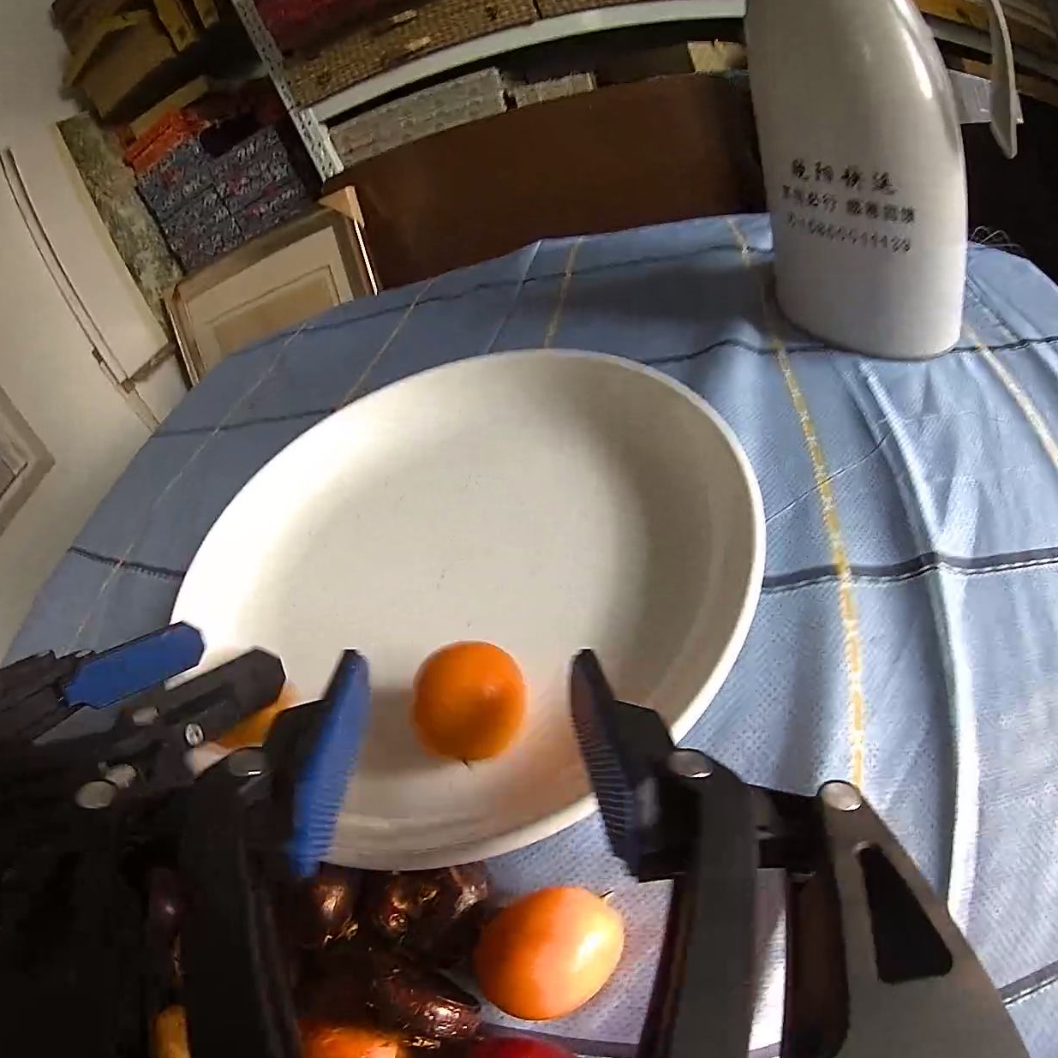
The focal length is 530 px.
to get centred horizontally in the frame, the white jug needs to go left.
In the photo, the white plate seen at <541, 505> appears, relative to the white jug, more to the left.
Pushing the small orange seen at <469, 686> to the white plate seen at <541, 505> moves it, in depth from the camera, farther
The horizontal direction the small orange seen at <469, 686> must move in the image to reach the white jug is right.
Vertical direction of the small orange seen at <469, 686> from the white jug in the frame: down
